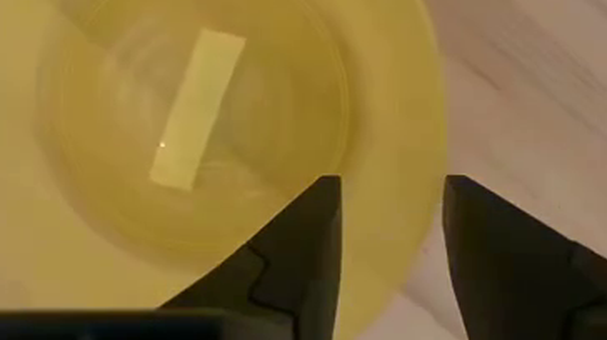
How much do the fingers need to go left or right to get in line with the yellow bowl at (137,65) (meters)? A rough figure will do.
0.07 m left
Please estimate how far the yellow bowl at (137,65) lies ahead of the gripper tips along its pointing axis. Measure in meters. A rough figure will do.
approx. 0.05 m
